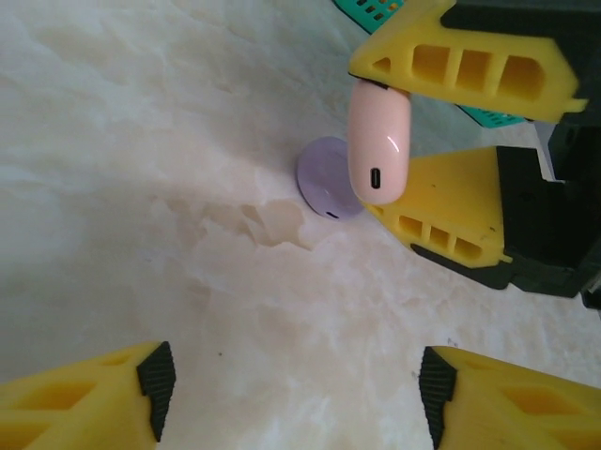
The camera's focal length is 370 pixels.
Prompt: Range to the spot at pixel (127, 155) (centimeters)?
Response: Approximately 14.9 centimeters

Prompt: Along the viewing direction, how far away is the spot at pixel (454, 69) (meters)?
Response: Approximately 0.097 meters

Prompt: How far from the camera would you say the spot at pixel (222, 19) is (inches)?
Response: Approximately 8.3 inches

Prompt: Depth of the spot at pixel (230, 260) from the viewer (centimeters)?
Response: Approximately 16.5 centimeters

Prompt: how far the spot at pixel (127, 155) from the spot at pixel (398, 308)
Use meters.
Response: Approximately 0.176 meters

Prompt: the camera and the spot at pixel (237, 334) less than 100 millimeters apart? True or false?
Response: False

